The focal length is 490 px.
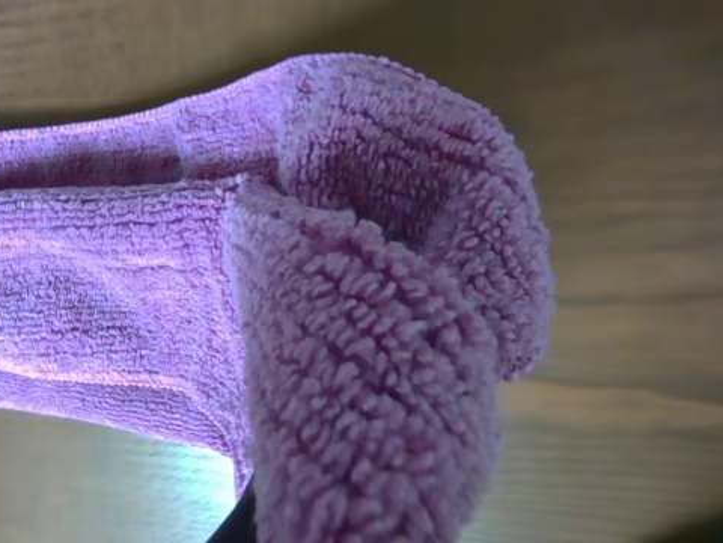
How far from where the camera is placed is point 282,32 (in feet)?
0.561

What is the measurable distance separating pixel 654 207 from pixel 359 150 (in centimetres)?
10.3

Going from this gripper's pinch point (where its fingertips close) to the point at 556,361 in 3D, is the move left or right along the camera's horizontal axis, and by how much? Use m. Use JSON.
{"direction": "right", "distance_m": 0.078}

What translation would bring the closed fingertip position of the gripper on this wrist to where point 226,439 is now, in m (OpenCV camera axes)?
(-0.043, 0.031, 0.092)

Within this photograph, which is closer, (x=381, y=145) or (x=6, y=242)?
(x=381, y=145)

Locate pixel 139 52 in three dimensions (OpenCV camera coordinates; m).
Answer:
(-0.085, -0.084, 0.178)

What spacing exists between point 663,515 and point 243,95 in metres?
0.210

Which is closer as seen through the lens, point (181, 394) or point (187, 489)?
point (181, 394)

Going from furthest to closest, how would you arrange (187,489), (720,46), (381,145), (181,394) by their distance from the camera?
(187,489)
(181,394)
(720,46)
(381,145)

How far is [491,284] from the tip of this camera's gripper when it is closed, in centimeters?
4.9

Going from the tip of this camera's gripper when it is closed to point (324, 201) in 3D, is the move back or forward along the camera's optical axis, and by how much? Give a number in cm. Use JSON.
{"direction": "forward", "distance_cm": 4.2}

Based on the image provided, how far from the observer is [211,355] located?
0.573 ft

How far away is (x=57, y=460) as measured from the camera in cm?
21.9

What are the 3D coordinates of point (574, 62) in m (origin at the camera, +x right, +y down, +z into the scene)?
(0.068, -0.067, 0.162)

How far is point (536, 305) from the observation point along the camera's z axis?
4.07 inches

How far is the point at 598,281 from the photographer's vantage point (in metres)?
0.174

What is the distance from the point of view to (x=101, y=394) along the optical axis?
191 millimetres

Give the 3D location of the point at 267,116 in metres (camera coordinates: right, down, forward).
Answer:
(-0.032, -0.052, 0.161)

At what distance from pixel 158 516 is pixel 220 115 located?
0.181 m

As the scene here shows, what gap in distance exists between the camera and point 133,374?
0.185 m

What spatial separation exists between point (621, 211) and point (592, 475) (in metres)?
0.096

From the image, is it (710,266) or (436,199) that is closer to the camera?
(436,199)

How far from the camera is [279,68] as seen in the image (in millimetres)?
153

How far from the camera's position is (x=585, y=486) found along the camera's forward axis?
0.188 m

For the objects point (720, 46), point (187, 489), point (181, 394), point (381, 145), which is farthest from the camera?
point (187, 489)

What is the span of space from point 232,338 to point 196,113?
8.2 centimetres

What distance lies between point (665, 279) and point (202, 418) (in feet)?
0.562
